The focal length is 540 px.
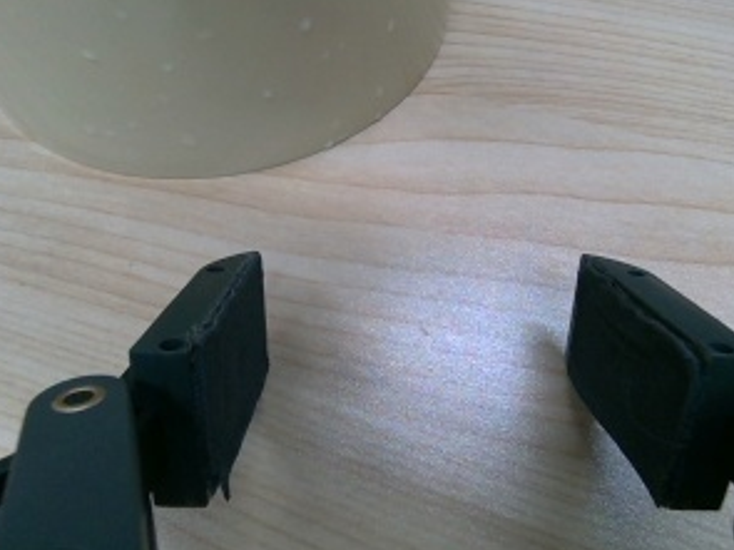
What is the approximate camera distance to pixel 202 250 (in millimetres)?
119

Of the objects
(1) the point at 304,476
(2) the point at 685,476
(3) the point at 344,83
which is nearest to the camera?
(2) the point at 685,476

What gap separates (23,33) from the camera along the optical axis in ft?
0.307

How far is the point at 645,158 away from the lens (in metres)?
0.131

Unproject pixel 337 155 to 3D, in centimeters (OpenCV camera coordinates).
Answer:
(-0.7, -2.9, 13.2)

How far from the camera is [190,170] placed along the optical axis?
0.125 metres

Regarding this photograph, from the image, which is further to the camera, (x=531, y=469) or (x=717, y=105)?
(x=717, y=105)

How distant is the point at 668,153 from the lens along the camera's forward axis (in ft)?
0.433

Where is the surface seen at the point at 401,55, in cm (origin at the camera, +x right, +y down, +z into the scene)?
(0.8, -5.2, 12.8)

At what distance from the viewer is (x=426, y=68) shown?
144mm

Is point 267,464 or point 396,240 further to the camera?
point 396,240

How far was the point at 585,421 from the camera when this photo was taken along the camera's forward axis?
3.94 inches

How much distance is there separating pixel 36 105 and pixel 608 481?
13.5cm

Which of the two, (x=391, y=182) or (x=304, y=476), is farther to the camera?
(x=391, y=182)

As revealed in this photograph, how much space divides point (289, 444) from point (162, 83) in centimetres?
7.1

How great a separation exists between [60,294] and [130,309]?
0.016 metres

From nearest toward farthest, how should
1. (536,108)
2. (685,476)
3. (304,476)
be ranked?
(685,476)
(304,476)
(536,108)

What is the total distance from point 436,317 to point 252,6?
67 mm

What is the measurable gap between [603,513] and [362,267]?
0.065 meters

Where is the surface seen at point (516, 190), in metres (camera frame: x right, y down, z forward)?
(0.035, -0.020, 0.126)

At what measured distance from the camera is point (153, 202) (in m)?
0.125

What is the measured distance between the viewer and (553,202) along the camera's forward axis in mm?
125

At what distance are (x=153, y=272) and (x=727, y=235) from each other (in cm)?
12.8
